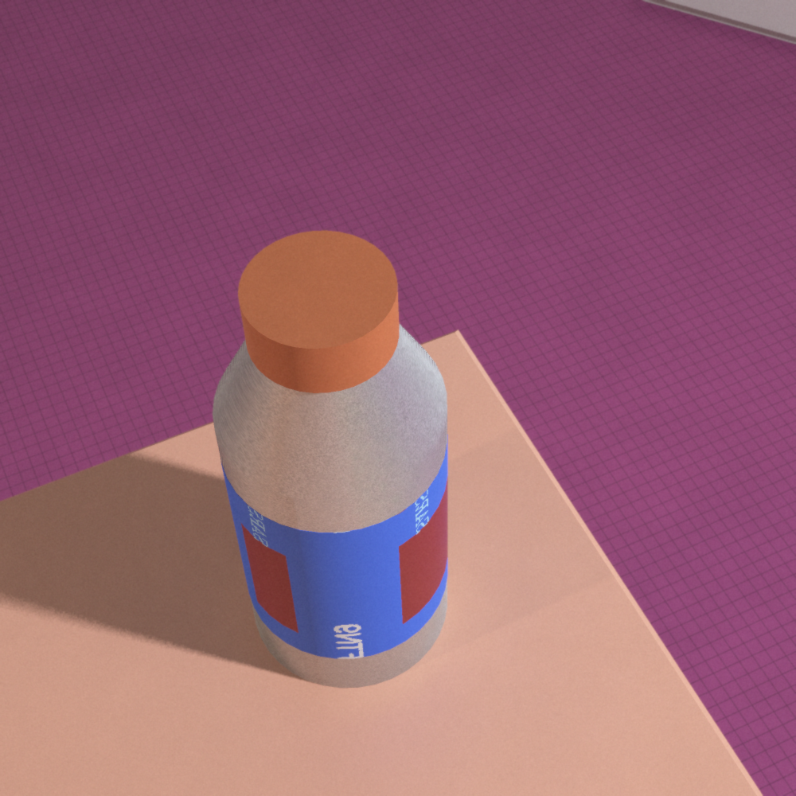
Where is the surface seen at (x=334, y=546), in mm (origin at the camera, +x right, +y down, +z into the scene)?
(-13, 31, 295)

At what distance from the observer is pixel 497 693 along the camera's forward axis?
344 mm

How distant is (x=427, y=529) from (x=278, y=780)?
0.07 metres

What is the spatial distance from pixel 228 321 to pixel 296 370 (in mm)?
1176

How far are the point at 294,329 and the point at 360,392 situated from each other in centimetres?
2.0

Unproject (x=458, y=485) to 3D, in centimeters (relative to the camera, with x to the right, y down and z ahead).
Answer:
(1.6, 2.3, 38.1)

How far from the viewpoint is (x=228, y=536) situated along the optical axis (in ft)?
1.22

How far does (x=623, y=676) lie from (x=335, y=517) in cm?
9.9

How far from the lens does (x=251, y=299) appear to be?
0.879 feet

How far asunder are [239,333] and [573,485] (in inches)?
14.42

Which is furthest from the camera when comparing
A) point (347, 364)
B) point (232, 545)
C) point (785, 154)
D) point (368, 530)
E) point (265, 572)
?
point (785, 154)

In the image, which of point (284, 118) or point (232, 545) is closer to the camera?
point (232, 545)

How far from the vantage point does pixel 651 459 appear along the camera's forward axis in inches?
51.64

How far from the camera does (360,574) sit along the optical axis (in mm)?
305

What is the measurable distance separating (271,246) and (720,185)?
51.99 inches

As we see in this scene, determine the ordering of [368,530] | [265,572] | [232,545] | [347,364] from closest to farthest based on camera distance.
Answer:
[347,364] < [368,530] < [265,572] < [232,545]

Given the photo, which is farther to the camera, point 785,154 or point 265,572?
point 785,154

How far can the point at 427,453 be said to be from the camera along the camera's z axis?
28.8 cm

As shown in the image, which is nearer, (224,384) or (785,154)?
(224,384)

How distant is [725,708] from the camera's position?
115.9 cm

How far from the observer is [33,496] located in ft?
1.26

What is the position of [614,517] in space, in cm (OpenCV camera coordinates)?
(19.2, 10.6, 127.4)

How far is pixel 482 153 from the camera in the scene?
157.1cm
